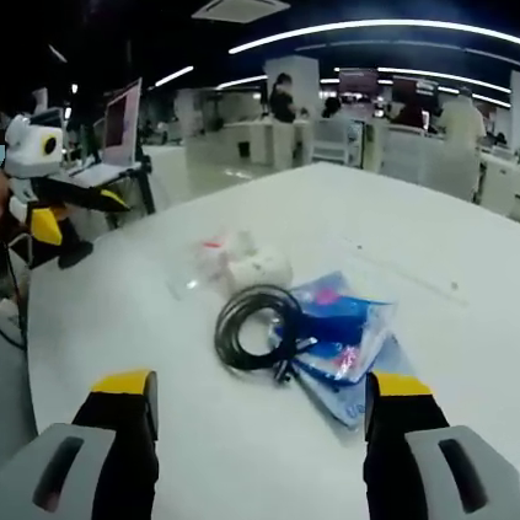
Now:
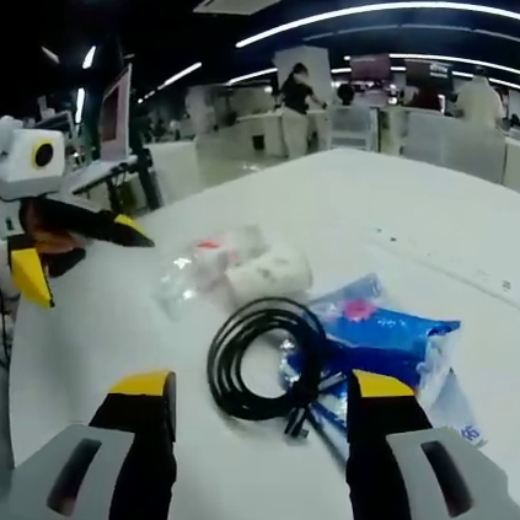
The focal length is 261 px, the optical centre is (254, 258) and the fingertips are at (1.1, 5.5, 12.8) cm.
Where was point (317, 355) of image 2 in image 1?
[295, 325]
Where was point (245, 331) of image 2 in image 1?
[242, 309]
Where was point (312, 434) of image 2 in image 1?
[293, 381]
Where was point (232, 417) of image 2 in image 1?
[232, 370]
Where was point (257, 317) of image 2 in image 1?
[251, 300]
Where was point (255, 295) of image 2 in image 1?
[249, 283]
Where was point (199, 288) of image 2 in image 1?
[203, 279]
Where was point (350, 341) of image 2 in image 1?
[318, 313]
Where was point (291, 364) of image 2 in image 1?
[276, 332]
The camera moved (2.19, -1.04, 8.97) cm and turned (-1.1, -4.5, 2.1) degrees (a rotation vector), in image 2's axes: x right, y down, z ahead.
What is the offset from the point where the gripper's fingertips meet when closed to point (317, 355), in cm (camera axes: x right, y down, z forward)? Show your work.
Match in image 1: (295, 325)
Lens distortion: too large to triangulate
Estimated depth ≈ 19.3 cm
Right of the camera ≈ 5.0 cm
Down from the camera ≈ 7.7 cm
Offset = (right, down, depth) - fingertips = (5.0, 7.7, 19.3) - (1.1, 5.5, 12.8) = (3.9, 2.2, 6.5) cm
Is that point where the fingertips would close? no
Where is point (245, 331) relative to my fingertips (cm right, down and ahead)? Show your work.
Match in image 1: (242, 309)
Lens distortion: small
With the camera's turn undone = (242, 309) rotated by (1.1, 4.5, -2.1) degrees = (264, 304)
Shift in y = 304 - 331 = -27 px
Pixels from centre = 304 - 258 = 46 px
Depth = (focal length × move down - pixels from centre × move ahead) / shift = (261 × (-1.04) - 46 × 8.97) / (-27) = (-271.44 - 412.62) / (-27) = -684.06 / (-27) = 25.3 cm
Right of the camera ≈ -0.9 cm
Down from the camera ≈ 7.3 cm
Offset = (right, down, depth) - fingertips = (-0.9, 7.3, 25.3) - (1.1, 5.5, 12.8) = (-2.0, 1.8, 12.5) cm
Is that point where the fingertips would close? no
